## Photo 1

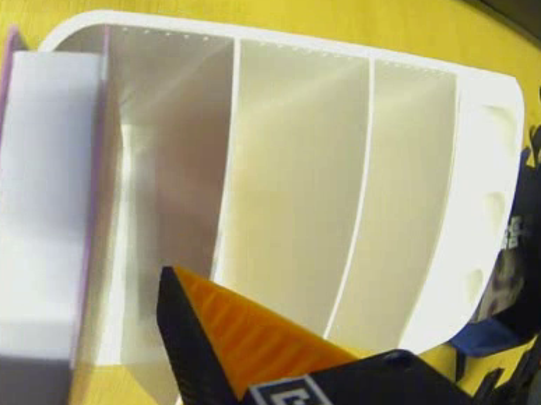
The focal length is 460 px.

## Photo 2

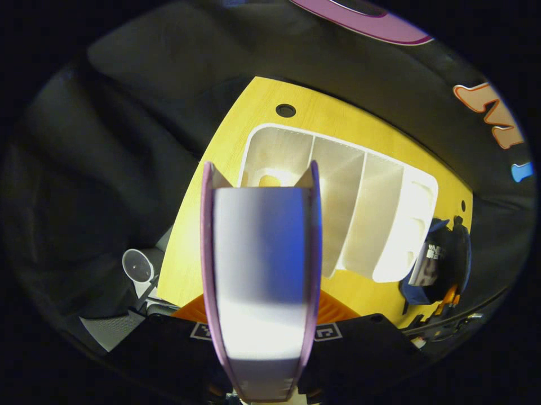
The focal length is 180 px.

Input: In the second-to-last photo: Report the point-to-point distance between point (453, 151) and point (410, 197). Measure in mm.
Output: roughly 53 mm
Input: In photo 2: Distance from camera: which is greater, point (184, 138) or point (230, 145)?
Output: point (184, 138)
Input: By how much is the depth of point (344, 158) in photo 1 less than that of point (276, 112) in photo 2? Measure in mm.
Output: 169 mm
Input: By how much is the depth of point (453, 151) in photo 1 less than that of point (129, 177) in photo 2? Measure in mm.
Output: 185 mm
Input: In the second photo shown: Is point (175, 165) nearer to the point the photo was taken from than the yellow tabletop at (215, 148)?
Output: no
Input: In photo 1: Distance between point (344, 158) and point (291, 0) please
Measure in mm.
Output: roughly 289 mm
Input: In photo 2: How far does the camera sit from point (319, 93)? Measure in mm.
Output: roughly 445 mm
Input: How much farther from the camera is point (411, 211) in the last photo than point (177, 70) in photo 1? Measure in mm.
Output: 54 mm
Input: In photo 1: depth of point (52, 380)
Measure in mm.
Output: roughly 125 mm
